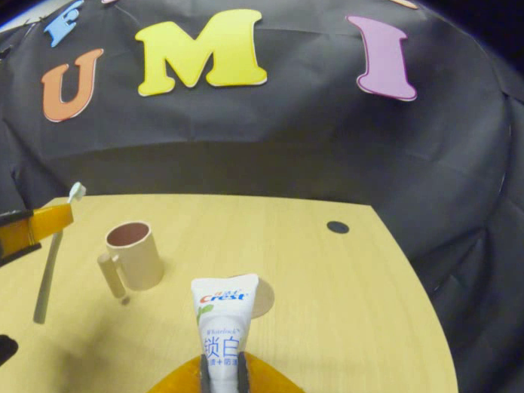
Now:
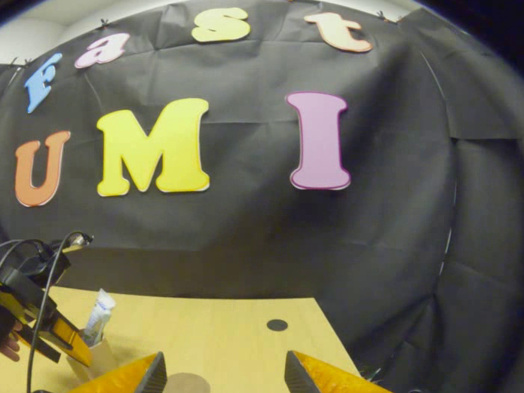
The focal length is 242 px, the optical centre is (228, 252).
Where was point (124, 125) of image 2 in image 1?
[166, 33]
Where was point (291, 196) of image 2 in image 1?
[356, 98]
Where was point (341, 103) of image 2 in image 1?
[401, 33]
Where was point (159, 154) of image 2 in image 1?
[209, 53]
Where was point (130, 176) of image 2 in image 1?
[175, 74]
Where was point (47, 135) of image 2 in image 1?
[76, 57]
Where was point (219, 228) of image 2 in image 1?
[277, 123]
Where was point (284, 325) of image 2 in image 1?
[345, 228]
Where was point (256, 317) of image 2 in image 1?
[315, 217]
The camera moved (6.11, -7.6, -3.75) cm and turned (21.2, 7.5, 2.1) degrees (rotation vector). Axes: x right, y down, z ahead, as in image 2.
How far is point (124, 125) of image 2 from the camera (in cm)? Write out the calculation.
In image 1: (166, 33)
Lens distortion: too large to triangulate
Estimated depth: about 58.3 cm
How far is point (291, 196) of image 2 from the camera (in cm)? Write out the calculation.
In image 1: (356, 98)
Lens distortion: too large to triangulate
Estimated depth: about 58.8 cm
